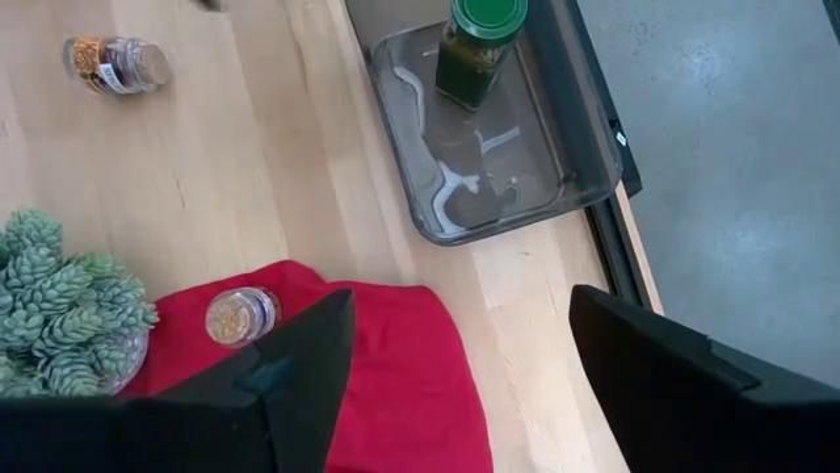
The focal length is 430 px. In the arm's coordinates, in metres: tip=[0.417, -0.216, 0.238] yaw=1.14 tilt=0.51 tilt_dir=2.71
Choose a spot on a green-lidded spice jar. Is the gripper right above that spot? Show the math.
Green-lidded spice jar: at (474, 53)
Going straight down, the gripper lands at: (432, 305)
Gap right in the picture: about 0.024 m
Gap up in the picture: about 0.158 m
Picture right, in the arm's axes = (cos(yaw), sin(yaw)) = (cos(1.14), sin(1.14)) = (0.418, 0.909)
Picture up, in the arm's axes = (-sin(yaw), cos(yaw)) = (-0.909, 0.418)
Move = gap right * picture right + gap up * picture up = 0.024 * (0.418, 0.909) + 0.158 * (-0.909, 0.418) = (-0.134, 0.088) m
New position = tip + move = (0.417, -0.216) + (-0.134, 0.088) = (0.283, -0.128) m
Distance to move = sqrt((-0.134)^2 + 0.088^2) = 0.160 m
Lined up (within 0.02 m)? 0.160 >= 0.02, so no
